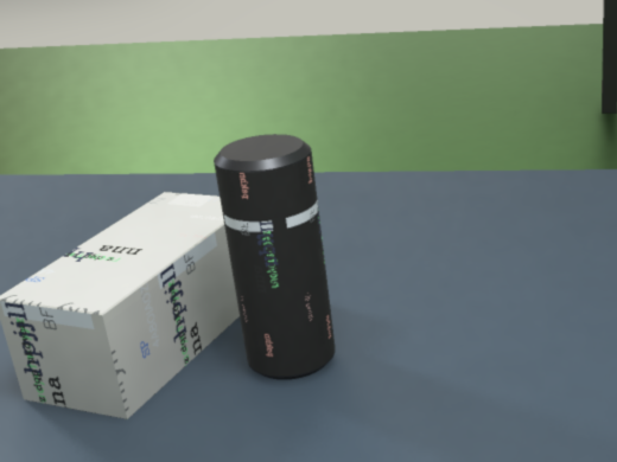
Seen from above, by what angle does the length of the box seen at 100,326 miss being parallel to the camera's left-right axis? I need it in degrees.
63
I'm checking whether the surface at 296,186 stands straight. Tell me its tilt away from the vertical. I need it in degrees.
0
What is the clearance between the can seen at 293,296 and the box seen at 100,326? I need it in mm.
34
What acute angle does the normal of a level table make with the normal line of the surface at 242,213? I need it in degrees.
90
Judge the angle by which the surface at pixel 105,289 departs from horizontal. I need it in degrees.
0
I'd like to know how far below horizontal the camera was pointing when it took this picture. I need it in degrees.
23
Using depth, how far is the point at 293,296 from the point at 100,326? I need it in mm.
104
